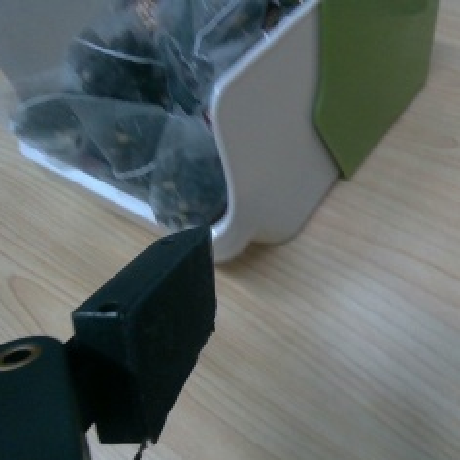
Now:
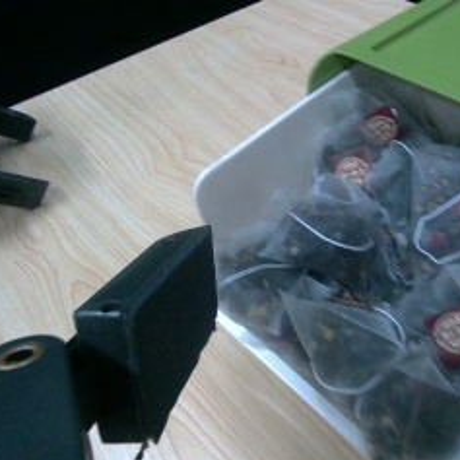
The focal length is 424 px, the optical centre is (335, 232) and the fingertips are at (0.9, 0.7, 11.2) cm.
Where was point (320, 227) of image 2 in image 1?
[104, 43]
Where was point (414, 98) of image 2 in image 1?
out of view
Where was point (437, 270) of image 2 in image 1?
[213, 72]
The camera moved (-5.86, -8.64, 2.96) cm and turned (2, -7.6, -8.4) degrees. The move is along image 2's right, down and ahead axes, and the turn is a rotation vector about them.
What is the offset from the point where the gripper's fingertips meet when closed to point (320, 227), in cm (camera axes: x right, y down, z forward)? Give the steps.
Match in image 1: (104, 43)
Lens distortion: small
Without the rotation = (104, 43) rotated by (-2, 7.6, 8.4) degrees = (201, 45)
Parallax in y = 45 - 227 = -182 px
Pixels from centre = 45 - 232 = -187 px
Depth = (focal length * move down - pixels from centre * move ahead) / parallax = (424 * (-8.64) - (-187) * 2.96) / (-182) = (-3663.36 - (-553.52)) / (-182) = -3109.84 / (-182) = 17.1 cm
Right of the camera = (x - centre x) * depth / focal length = (320 - 335) * 17.1 / 424 = -0.6 cm
Down from the camera = (y - centre y) * depth / focal length = (227 - 232) * 17.1 / 424 = -0.2 cm
Offset = (right, down, depth) - fingertips = (-0.6, -0.2, 17.1) - (0.9, 0.7, 11.2) = (-1.5, -0.9, 5.9) cm
Is that point where the fingertips would close? no
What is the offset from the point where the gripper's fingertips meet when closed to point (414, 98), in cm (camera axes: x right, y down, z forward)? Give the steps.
Match in image 1: out of view, so can't triangulate
Depth ≈ 21.8 cm
Right of the camera = (x - centre x) * depth / focal length = (414 - 335) * 21.8 / 424 = 4.1 cm
Down from the camera = (y - centre y) * depth / focal length = (98 - 232) * 21.8 / 424 = -6.9 cm
Offset = (right, down, depth) - fingertips = (4.1, -6.9, 21.8) - (0.9, 0.7, 11.2) = (3.2, -7.6, 10.6) cm
Is that point where the fingertips would close? no
